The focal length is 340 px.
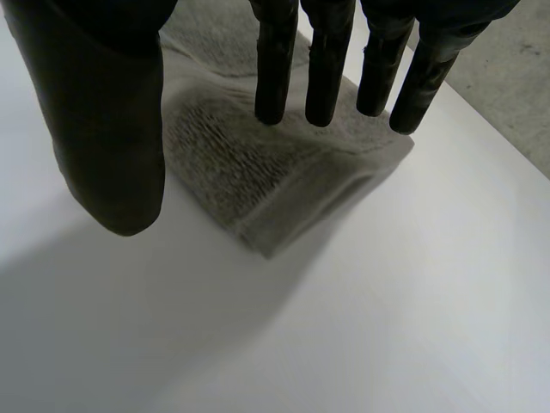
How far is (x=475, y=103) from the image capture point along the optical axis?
58.1 cm

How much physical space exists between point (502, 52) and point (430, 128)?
0.22 meters

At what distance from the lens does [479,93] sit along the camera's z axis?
1.874 feet

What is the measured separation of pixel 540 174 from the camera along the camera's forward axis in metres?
0.55

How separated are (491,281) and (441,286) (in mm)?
70

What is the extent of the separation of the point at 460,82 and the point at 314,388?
569mm

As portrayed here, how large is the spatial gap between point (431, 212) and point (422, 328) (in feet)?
0.43

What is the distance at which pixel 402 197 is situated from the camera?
35.4cm

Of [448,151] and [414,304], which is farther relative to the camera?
[448,151]

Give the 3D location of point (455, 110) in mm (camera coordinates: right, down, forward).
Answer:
(288, -146, 528)

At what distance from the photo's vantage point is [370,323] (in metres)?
0.27

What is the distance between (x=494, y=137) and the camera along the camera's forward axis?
0.54 m

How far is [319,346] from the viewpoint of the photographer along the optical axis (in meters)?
0.25

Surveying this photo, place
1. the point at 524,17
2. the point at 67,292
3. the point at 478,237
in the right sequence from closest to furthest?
the point at 67,292, the point at 478,237, the point at 524,17

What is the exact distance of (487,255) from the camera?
362 millimetres

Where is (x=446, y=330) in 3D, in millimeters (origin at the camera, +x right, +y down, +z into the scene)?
(152, 111, 293)

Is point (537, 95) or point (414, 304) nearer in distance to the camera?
point (414, 304)

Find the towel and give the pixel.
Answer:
[250,172]
